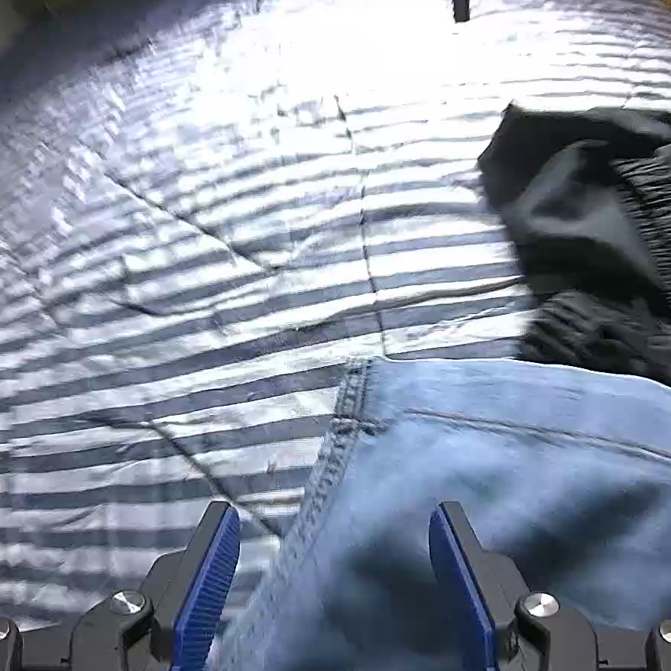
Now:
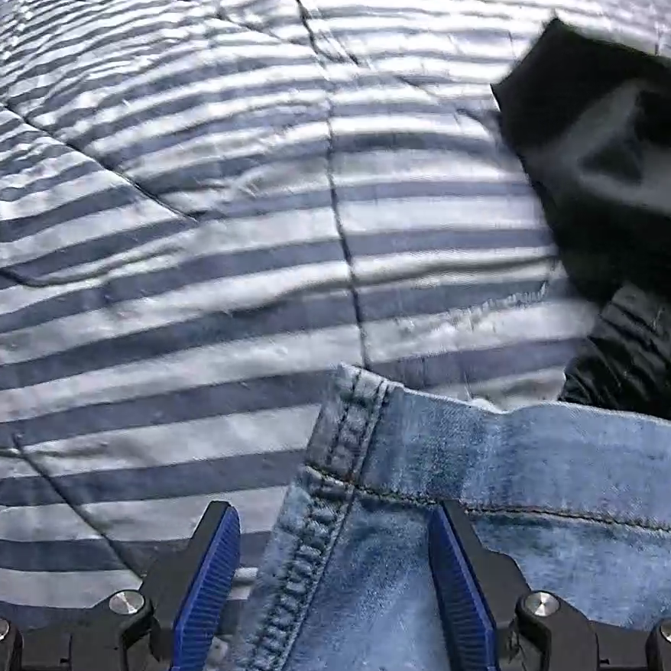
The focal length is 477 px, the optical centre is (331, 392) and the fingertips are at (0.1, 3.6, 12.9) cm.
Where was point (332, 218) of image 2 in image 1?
[364, 266]
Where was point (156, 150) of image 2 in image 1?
[244, 224]
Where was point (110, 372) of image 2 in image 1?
[218, 369]
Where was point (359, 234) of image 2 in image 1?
[382, 276]
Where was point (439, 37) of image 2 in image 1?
[442, 124]
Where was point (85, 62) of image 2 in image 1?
[180, 151]
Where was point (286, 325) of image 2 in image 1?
[334, 336]
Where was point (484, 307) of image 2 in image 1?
[466, 317]
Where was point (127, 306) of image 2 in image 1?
[229, 327]
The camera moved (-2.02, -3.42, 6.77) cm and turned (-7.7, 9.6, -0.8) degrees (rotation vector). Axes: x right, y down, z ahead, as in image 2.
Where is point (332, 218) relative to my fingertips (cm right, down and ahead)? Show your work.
In image 1: (364, 266)
Lens distortion: small
Corrected for the turn = (364, 266) rotated by (7.7, -9.6, 0.8) degrees = (286, 194)
Shift in x = 286 - 332 = -46 px
Pixels from centre = 286 - 331 = -45 px
Depth = (focal length · move right - pixels from centre · move ahead) / shift = (477 · (-2.02) - (-45) · 6.77) / (-46) = (-963.54 - (-304.65)) / (-46) = -658.89 / (-46) = 14.3 cm
Right of the camera ≈ 0.0 cm
Down from the camera ≈ -5.5 cm
From the fingertips = (right, down, depth) - fingertips = (0.0, -5.5, 14.3) - (0.1, 3.6, 12.9) = (-0.1, -9.1, 1.4) cm
If I closed now, would that point be between the fingertips? no
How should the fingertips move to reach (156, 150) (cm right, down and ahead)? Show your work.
In image 1: (244, 224)
Lens distortion: too large to triangulate
Estimated depth ≈ 16.2 cm
Right of the camera ≈ -7.0 cm
Down from the camera ≈ -9.6 cm
From the fingertips = (right, down, depth) - fingertips = (-7.0, -9.6, 16.2) - (0.1, 3.6, 12.9) = (-7.1, -13.2, 3.3) cm
If I closed now, would that point be between the fingertips? no
